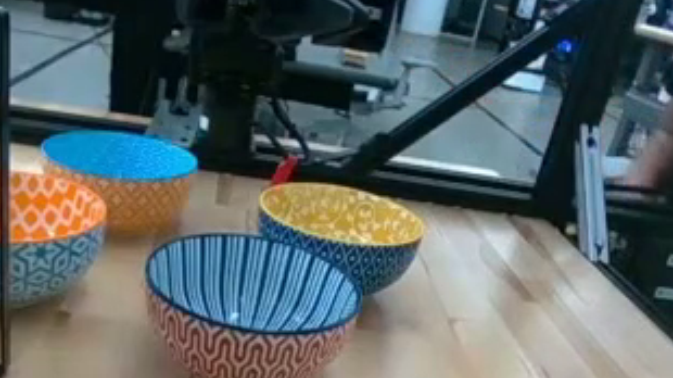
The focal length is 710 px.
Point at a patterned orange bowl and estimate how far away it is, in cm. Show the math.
Position in the image: (153, 185)
Edge pixels: (47, 170), (188, 193)
Apparent span = sqrt((188 - 47)^2 + (193 - 170)^2) = 143 px
Real span ≈ 10.6 cm
Depth = focal length * real span / apparent span = 710 * 10.6 / 143 = 52.6 cm
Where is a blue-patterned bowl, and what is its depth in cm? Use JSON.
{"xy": [365, 218], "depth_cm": 56.8}
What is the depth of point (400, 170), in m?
0.810
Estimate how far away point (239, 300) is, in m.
0.438
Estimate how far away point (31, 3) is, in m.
1.125
